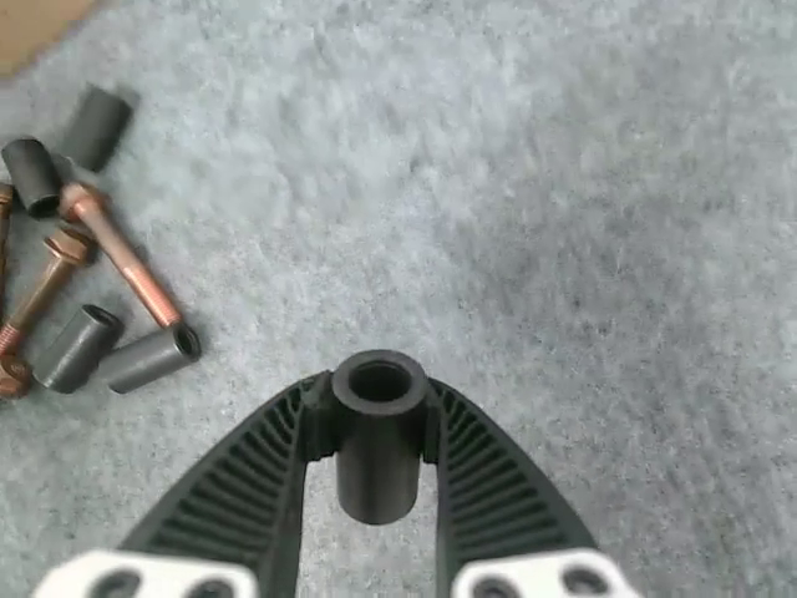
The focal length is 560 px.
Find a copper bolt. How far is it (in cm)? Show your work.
Location: (81, 202)
Opposite edges: (65, 187), (181, 317)
Apparent size = √((181 - 65)² + (317 - 187)²) = 174 px
Real size ≈ 7.4 cm
Depth = focal length · real size / apparent size = 560 · 7.4 / 174 = 23.8 cm
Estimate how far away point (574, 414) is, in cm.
20.0
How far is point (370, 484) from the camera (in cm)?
12.6
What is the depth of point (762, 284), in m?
0.194
